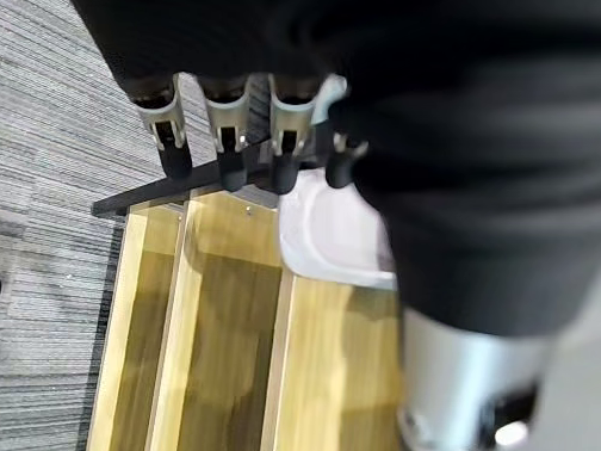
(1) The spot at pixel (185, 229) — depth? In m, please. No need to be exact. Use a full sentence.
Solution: From the viewpoint of this photo, the spot at pixel (185, 229) is 0.42 m away.
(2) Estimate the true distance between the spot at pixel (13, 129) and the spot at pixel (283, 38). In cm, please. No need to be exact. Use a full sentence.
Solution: Measured in 3D, the distance from the spot at pixel (13, 129) to the spot at pixel (283, 38) is 64 cm.
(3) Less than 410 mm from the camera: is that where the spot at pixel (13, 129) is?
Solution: no
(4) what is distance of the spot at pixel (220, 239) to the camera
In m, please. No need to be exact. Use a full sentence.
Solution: From where the picture was taken, the spot at pixel (220, 239) is about 0.45 m away.
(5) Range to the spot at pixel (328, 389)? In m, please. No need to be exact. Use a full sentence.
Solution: The spot at pixel (328, 389) has a depth from the camera of 0.31 m.
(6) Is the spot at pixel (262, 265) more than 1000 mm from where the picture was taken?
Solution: no
